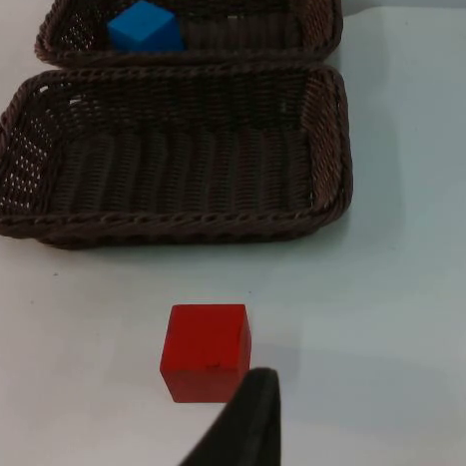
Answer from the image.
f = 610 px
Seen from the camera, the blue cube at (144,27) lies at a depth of 0.585 m.
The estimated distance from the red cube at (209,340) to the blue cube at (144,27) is 0.346 m.
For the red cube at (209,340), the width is 0.058 m.
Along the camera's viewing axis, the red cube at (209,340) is 0.387 m out.
